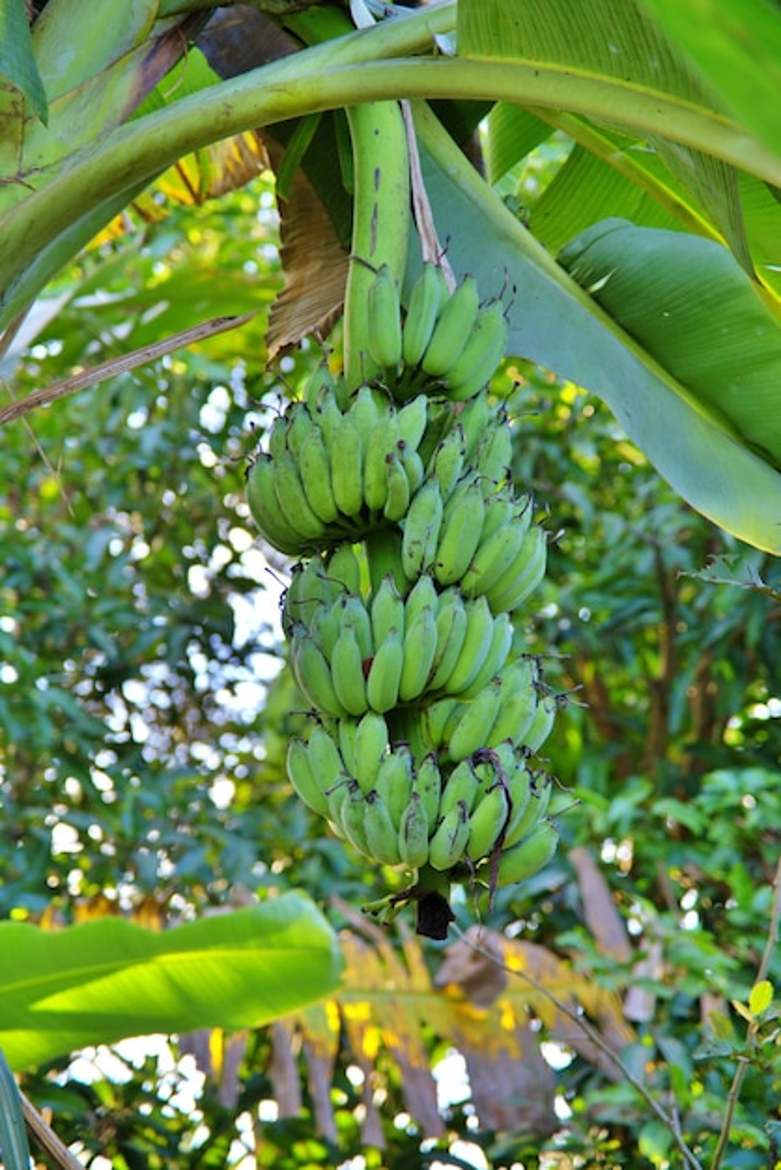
If I'm looking through this camera, how far away is point 436,802?
a: 7.1m b: 1.8m c: 3.6m d: 0.9m
=> b
How far into the scene is the green banana near 312,464, counting from the camera?
a: 5.3m b: 1.9m c: 3.2m d: 8.7m
=> b
How far back from the lens is the banana stem?
a: 2.0m b: 1.1m c: 3.7m
=> a
